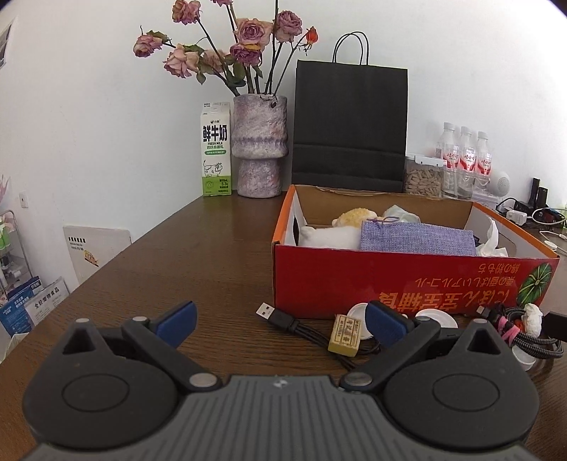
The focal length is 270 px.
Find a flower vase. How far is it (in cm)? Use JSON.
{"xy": [260, 116], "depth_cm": 53.6}
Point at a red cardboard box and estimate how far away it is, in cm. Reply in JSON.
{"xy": [315, 282], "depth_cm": 20.8}
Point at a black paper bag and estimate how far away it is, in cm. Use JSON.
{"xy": [351, 111], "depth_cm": 52.0}
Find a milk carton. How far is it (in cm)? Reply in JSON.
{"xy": [215, 117], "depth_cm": 57.4}
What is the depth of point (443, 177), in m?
0.53
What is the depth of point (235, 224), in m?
0.46
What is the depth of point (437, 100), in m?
0.56
